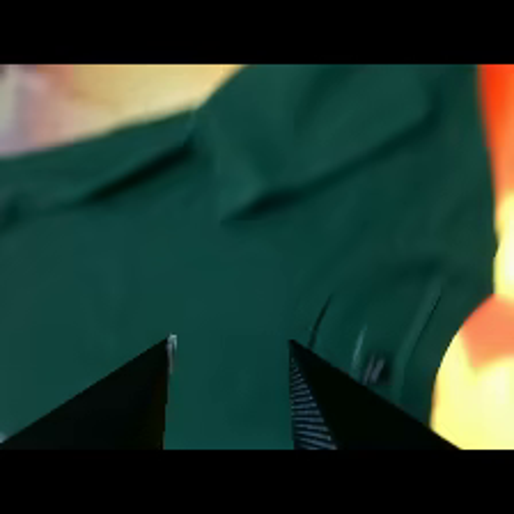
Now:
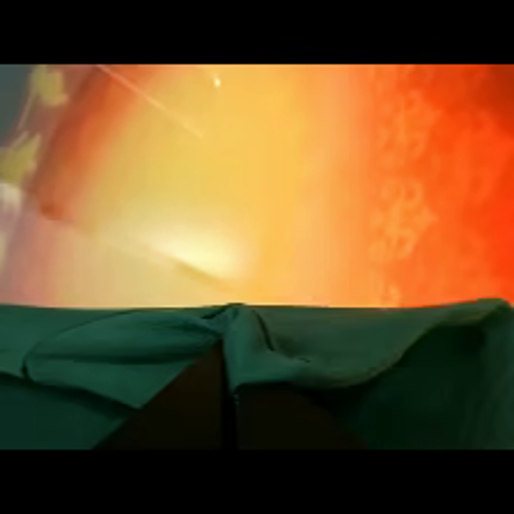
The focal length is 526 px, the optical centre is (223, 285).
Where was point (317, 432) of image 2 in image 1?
on the gripper
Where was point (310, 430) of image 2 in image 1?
on the gripper
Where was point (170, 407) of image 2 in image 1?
on the gripper
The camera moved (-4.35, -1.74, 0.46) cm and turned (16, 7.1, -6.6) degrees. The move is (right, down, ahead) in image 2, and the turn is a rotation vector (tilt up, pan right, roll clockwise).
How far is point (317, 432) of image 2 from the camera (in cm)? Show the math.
In image 1: it moves with the camera, so can't triangulate
Depth ≈ 12.8 cm
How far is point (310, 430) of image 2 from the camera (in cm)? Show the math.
In image 1: it moves with the camera, so can't triangulate
Depth ≈ 12.8 cm
